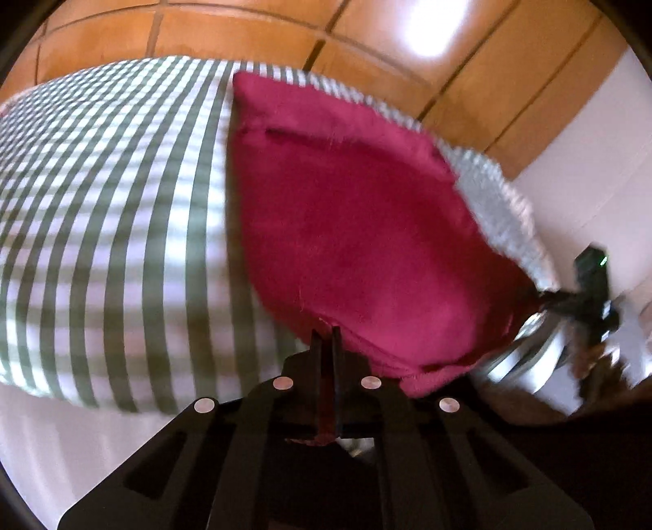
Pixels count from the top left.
What's the z-distance of the green-and-white checked bed cover at column 114, row 228 from the camera (inches)?
=> 5.3 inches
From the camera, how far is the dark red garment at column 359, row 228 (inches)?
=> 7.5 inches
Between pixel column 119, row 356 and pixel column 214, row 206, what's closest to the camera?
=> pixel column 119, row 356
Estimate the real-world distance between pixel column 214, row 206 and the dark red garment at column 359, row 228. Give it in inches.
=> 4.5 inches
What distance separates pixel column 468, row 137 from the camera (inches)?
=> 27.0 inches
Need depth of pixel column 203, row 190 from the camera. Give it in inches.
=> 7.3 inches
